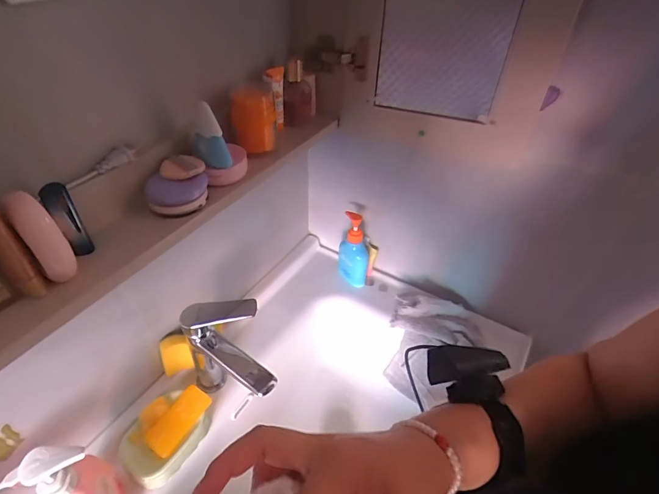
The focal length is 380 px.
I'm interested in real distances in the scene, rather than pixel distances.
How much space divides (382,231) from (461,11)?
0.414 m

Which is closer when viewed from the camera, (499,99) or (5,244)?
(5,244)

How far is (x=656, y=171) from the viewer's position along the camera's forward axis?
0.514m

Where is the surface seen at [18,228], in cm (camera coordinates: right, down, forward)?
(-26.3, -1.5, 29.5)

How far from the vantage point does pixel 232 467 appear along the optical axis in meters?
0.227

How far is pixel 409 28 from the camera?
0.486 m

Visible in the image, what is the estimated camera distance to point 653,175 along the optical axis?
1.699ft

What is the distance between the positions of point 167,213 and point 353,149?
358 mm

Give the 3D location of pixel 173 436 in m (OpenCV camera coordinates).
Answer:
(-0.237, 0.286, 0.551)

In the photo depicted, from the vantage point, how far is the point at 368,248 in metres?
0.845

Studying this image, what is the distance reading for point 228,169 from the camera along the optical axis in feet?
1.524

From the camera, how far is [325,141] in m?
0.645

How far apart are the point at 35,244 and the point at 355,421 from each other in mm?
676

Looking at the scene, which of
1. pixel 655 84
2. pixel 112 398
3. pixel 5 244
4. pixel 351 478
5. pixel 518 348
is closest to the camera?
pixel 351 478

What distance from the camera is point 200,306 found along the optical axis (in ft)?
1.767

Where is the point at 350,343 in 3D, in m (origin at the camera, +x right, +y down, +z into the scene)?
(0.041, 0.207, 0.821)

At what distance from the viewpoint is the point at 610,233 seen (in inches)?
23.69

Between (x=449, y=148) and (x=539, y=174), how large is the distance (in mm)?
130

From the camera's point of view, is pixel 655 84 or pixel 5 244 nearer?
pixel 5 244

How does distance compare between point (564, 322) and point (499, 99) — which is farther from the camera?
point (564, 322)

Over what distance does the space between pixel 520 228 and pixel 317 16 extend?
0.467 metres

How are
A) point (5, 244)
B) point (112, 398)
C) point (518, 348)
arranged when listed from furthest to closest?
point (518, 348) → point (112, 398) → point (5, 244)

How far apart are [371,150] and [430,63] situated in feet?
0.525
